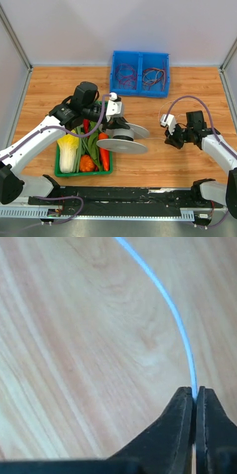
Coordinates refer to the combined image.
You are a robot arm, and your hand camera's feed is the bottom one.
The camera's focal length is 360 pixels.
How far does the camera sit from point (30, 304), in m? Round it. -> Approx. 0.21 m.
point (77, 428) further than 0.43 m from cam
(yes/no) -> No.
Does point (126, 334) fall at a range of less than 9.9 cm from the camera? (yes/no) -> No.
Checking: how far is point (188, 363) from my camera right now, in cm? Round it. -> Approx. 19 cm.
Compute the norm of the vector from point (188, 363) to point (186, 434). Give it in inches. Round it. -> Approx. 4 in.
